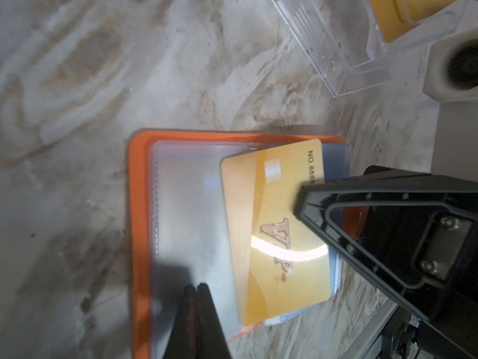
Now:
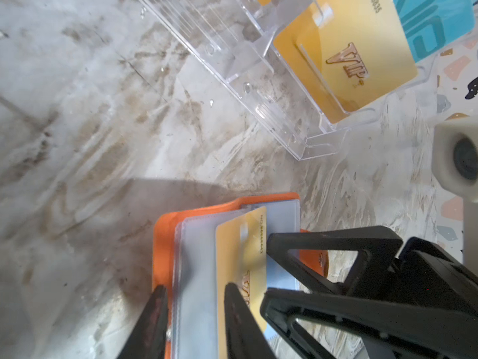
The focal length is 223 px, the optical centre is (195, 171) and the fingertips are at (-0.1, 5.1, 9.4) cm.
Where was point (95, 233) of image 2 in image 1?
[75, 163]
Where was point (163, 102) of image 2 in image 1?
out of view
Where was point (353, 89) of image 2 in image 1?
out of view
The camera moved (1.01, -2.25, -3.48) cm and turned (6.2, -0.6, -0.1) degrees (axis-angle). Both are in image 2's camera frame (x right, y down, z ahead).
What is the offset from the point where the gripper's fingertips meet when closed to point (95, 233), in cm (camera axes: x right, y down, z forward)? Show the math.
Match in image 1: (75, 163)
Lens distortion: small, but non-square pixels can throw off triangulation
Depth ≈ 10.7 cm
Right of the camera ≈ -4.8 cm
Down from the camera ≈ 2.8 cm
Offset = (right, down, depth) - fingertips = (-4.8, 2.8, 10.7) - (-0.1, 5.1, 9.4) = (-4.7, -2.3, 1.3) cm
Would closing now pinch that exact spot? no
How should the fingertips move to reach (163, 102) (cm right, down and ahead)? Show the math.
Match in image 1: out of view, so can't triangulate
Depth ≈ 12.6 cm
Right of the camera ≈ -1.8 cm
Down from the camera ≈ -3.6 cm
Offset = (right, down, depth) - fingertips = (-1.8, -3.6, 12.6) - (-0.1, 5.1, 9.4) = (-1.7, -8.7, 3.2) cm
Would closing now pinch that exact spot? no
